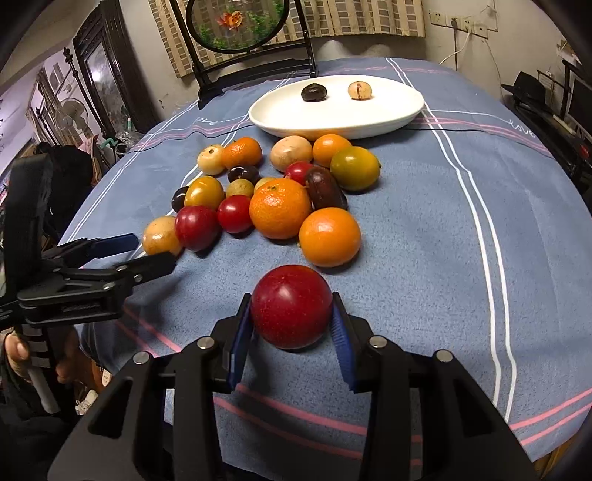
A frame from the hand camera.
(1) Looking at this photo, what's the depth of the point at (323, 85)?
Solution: 0.350 m
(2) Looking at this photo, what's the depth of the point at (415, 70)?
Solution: 0.387 m
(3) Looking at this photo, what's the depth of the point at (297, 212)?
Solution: 0.152 m
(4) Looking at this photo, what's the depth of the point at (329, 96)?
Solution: 0.338 m
